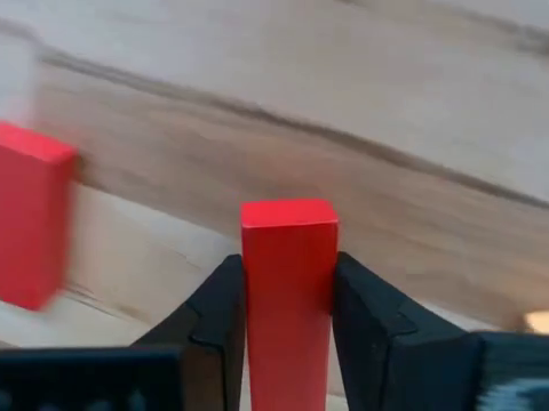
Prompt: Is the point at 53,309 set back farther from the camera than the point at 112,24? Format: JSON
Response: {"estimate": true}

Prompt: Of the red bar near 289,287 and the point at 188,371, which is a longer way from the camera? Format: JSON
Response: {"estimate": "red bar near 289,287"}

